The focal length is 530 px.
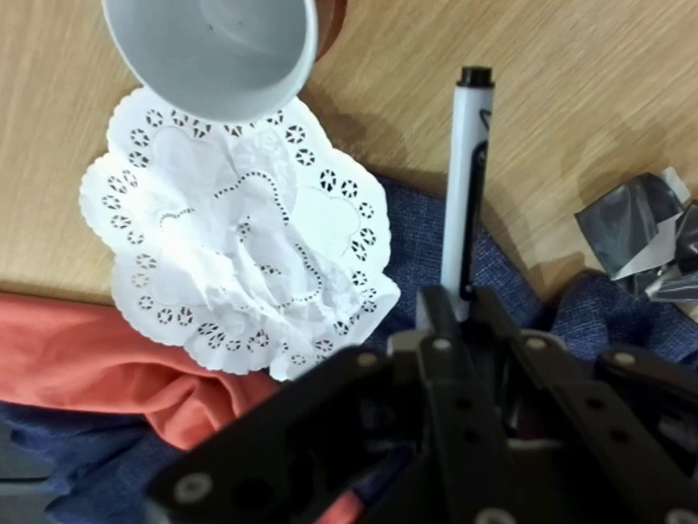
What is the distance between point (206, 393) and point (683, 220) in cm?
34.7

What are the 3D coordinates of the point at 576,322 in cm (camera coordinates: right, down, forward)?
(14.9, 3.9, 34.6)

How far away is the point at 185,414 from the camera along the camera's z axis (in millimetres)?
425

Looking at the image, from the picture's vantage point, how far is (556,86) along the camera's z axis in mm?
308

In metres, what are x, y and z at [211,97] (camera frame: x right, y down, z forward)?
(-0.067, -0.080, 0.261)

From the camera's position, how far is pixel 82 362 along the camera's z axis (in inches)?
17.51

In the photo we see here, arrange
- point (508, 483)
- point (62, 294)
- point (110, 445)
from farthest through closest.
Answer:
point (110, 445)
point (62, 294)
point (508, 483)

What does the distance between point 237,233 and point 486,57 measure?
19.5 cm

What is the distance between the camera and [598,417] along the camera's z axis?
0.306 feet

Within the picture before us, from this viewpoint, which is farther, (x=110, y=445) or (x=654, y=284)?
(x=110, y=445)

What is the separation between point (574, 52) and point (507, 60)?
3.6 centimetres

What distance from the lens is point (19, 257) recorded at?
17.00 inches

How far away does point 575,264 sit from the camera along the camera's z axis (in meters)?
0.367

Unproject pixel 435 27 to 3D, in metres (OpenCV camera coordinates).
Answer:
(0.049, -0.132, 0.300)

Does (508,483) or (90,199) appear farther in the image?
(90,199)

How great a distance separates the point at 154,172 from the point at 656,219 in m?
0.308

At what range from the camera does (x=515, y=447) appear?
0.095 metres

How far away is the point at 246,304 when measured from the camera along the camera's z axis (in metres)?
0.410

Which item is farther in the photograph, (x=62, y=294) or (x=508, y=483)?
(x=62, y=294)

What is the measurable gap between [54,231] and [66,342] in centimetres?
9.8

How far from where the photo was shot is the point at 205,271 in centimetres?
39.5

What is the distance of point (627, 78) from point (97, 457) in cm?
53.4

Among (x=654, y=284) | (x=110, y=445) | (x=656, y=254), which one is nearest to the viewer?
(x=656, y=254)
